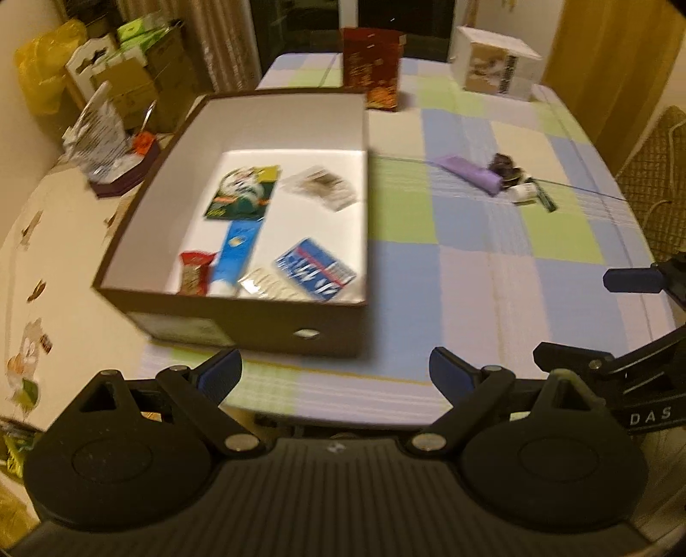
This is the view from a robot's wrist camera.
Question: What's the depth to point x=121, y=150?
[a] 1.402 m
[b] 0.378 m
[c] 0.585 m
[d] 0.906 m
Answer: [d] 0.906 m

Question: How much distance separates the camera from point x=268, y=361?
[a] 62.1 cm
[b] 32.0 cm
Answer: [b] 32.0 cm

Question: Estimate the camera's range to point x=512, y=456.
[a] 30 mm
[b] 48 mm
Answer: [b] 48 mm

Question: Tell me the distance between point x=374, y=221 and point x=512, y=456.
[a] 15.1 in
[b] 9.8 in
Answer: [a] 15.1 in

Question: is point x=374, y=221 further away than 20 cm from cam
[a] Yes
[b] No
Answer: [a] Yes

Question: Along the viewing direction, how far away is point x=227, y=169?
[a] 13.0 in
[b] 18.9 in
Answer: [b] 18.9 in

